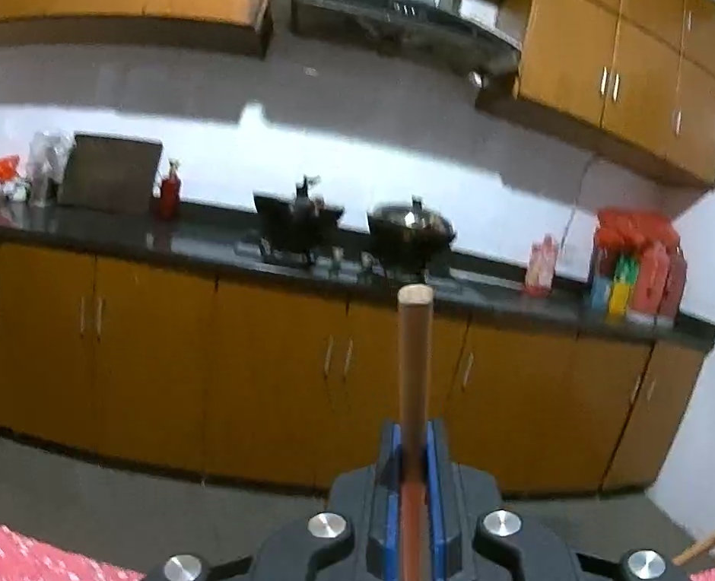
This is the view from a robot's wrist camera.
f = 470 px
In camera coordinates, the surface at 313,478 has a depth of 1.44m.
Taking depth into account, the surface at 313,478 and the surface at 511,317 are 0.83m apart.
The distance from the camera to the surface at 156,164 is 1.66m.
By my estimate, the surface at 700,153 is 1.60m from the camera.
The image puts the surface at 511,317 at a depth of 1.41m.
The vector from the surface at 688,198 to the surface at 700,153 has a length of 0.29m.
